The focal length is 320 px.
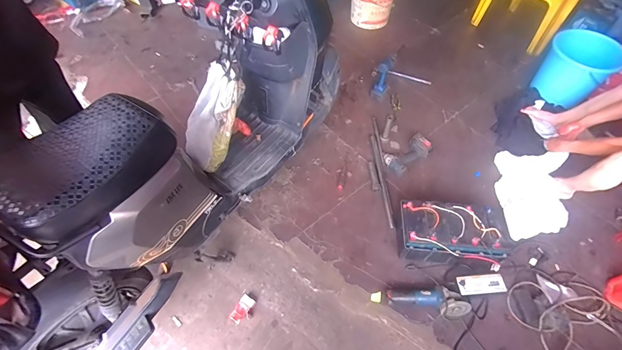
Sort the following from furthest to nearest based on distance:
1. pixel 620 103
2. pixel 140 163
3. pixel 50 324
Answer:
1. pixel 620 103
2. pixel 50 324
3. pixel 140 163

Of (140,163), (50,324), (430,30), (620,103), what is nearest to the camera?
(140,163)

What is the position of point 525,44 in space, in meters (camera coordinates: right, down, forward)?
(1.412, -0.861, 2.121)

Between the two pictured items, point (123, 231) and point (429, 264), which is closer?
point (123, 231)

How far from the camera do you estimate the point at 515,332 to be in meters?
1.17

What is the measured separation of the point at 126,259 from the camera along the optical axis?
0.82 meters

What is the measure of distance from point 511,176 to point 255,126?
4.038 ft

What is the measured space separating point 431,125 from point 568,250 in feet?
2.76

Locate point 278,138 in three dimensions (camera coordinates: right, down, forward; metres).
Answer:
(-0.131, -0.147, 1.290)

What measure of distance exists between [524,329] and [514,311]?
69 millimetres

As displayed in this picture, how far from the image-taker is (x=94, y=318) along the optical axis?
1.00 metres

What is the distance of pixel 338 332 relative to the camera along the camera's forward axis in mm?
1232

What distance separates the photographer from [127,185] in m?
0.73

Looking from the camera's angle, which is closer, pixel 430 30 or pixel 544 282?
pixel 544 282

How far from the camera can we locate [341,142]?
1.72 m

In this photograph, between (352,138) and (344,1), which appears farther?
(344,1)

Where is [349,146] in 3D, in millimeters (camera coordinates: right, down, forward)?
(200, -149, 1693)

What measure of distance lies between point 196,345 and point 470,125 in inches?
67.02

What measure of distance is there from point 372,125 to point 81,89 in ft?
6.71

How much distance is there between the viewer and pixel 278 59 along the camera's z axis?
1.07 meters

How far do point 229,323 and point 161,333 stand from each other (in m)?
0.28

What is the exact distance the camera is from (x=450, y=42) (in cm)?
221.5

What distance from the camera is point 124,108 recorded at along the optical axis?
0.75m
